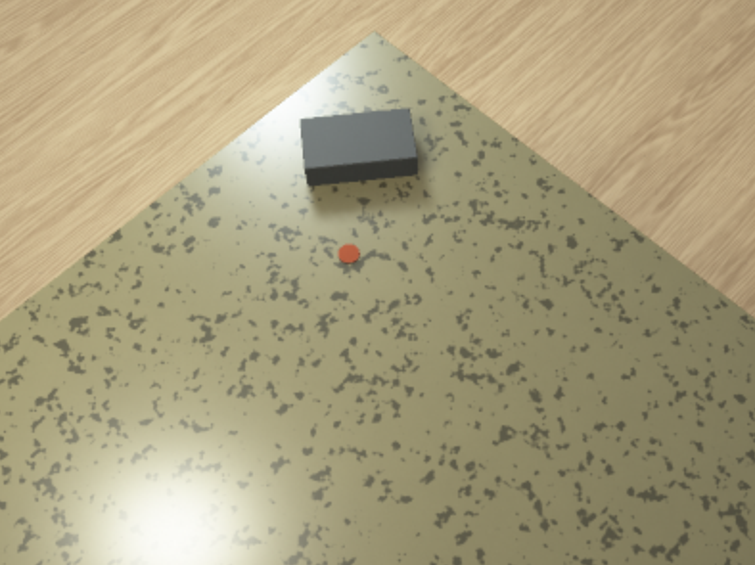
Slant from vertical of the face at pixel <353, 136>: 90 degrees
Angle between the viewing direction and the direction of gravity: 28 degrees
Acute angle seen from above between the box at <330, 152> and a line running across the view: 6 degrees
